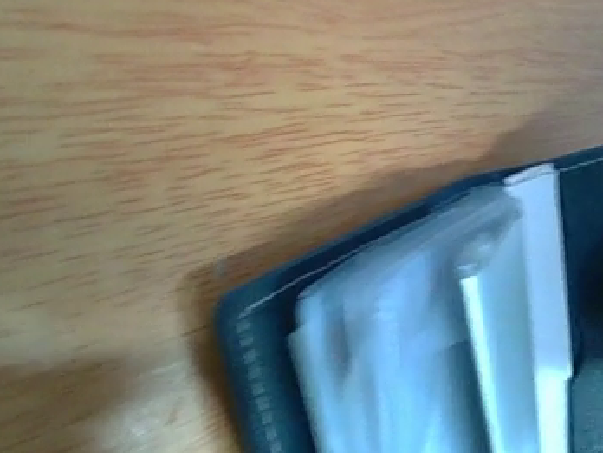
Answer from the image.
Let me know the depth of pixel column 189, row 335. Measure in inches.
4.4
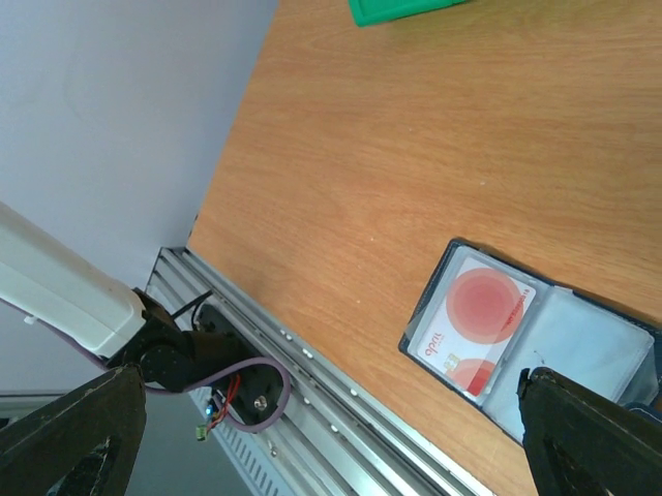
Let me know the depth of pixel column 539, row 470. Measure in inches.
3.3
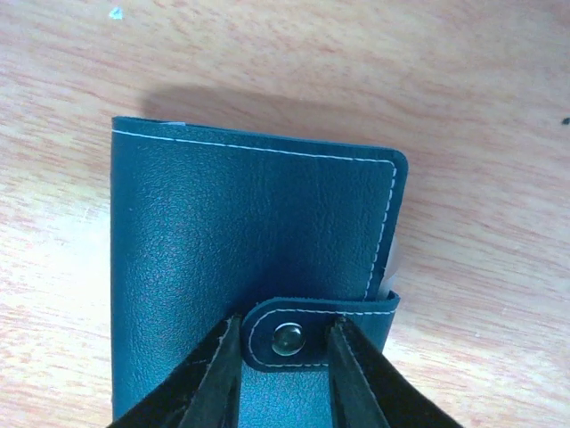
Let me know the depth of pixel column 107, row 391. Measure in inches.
4.9
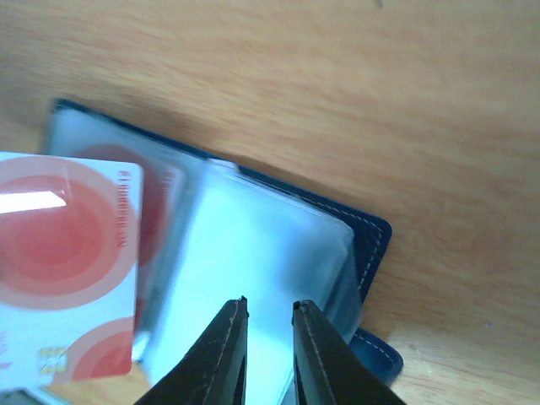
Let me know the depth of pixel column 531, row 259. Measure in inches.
4.1
